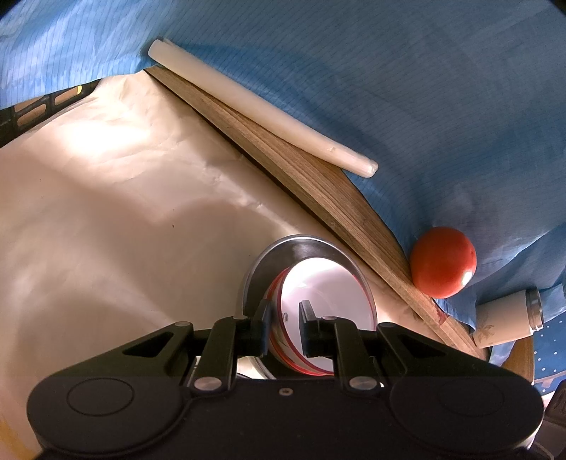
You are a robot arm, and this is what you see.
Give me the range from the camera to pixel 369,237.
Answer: 9 in
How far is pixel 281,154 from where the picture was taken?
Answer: 8 in
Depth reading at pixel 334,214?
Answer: 8 in
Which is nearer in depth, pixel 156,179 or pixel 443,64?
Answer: Pixel 443,64
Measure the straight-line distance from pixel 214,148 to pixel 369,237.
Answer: 7 in
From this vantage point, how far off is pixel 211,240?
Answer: 8 in
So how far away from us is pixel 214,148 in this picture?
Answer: 10 in
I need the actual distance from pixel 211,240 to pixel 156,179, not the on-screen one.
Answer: 3 in
